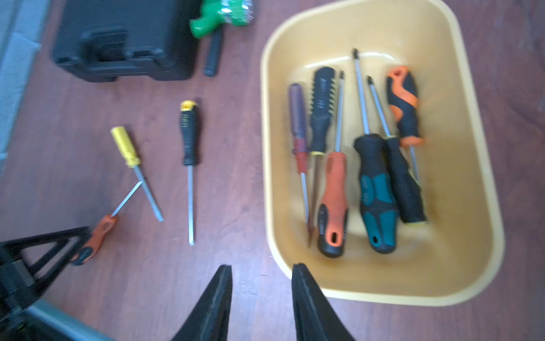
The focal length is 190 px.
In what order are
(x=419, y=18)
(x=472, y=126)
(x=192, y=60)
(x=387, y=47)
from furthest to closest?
(x=192, y=60)
(x=387, y=47)
(x=419, y=18)
(x=472, y=126)

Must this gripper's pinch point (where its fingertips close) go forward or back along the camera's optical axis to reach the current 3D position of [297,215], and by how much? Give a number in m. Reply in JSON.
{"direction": "forward", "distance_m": 0.125}

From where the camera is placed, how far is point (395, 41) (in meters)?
0.203

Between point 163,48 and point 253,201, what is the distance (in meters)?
0.217

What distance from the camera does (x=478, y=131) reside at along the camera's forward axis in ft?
0.455

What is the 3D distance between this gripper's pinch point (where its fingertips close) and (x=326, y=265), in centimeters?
11.7

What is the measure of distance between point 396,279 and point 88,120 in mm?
487

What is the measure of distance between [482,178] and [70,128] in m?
0.553

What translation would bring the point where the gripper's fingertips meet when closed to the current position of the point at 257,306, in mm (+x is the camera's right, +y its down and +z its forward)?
(-7, 101, 128)

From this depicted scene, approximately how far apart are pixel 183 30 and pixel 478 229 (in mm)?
367

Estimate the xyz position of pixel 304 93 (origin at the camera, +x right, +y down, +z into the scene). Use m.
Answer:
(0.050, -0.087, 0.238)

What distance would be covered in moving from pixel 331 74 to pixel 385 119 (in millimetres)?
76

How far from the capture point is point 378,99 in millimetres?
214

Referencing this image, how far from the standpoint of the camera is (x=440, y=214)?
176 mm

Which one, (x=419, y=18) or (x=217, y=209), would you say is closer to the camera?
(x=419, y=18)

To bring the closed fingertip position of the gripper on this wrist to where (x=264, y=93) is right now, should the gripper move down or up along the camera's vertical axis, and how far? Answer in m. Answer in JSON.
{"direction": "up", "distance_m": 0.119}

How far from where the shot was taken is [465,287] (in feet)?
0.424

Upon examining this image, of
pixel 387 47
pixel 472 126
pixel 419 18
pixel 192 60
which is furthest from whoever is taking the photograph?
pixel 192 60

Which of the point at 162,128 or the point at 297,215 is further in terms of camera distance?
the point at 162,128

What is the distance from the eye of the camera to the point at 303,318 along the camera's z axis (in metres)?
0.084

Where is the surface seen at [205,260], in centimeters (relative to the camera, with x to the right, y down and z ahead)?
(-7.5, 11.2, 24.7)

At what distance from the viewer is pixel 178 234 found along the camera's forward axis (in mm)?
262

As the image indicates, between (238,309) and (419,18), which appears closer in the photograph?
(419,18)

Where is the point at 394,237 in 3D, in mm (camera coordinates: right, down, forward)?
(119, 59, 173)

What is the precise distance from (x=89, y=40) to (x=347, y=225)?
43.7cm

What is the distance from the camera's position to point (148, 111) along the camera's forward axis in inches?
12.03

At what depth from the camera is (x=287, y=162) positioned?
226mm
